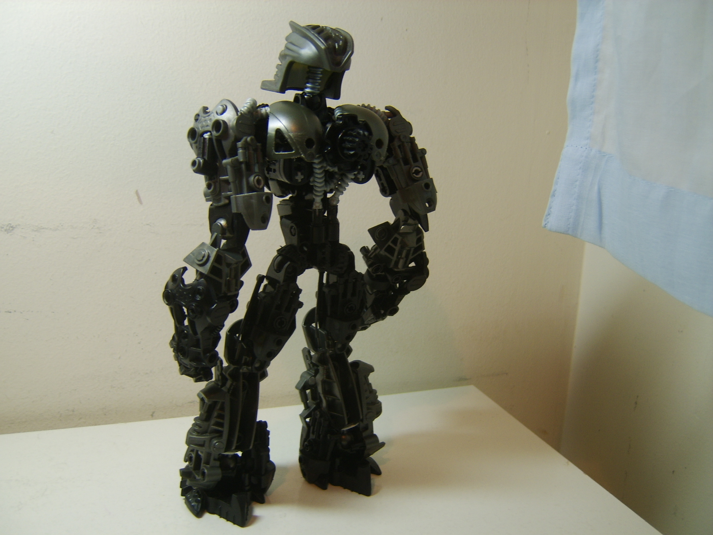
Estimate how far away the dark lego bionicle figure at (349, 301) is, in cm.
35.8
